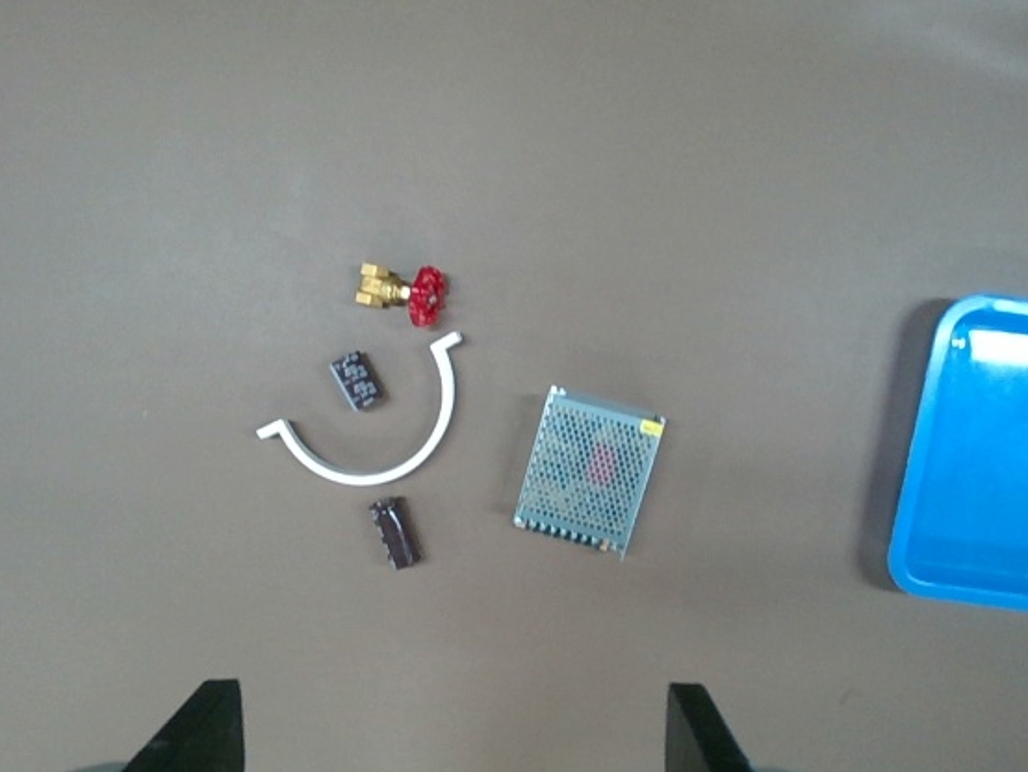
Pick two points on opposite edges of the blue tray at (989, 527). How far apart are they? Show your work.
True size ≈ 26.2 cm
Edges: (985, 604), (1024, 301)
Size in pixels = √((1024 - 985)² + (604 - 301)²) = 305 px
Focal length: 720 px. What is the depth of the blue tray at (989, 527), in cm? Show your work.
Distance from the camera = focal length · true size / size in pixels = 720 · 26.2 / 305 = 61.8 cm
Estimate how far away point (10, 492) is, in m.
0.670
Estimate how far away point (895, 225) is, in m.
0.617
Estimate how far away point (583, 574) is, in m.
0.665
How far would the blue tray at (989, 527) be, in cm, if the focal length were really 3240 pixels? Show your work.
Distance from the camera = focal length · true size / size in pixels = 3240 · 26.2 / 305 = 278.3 cm
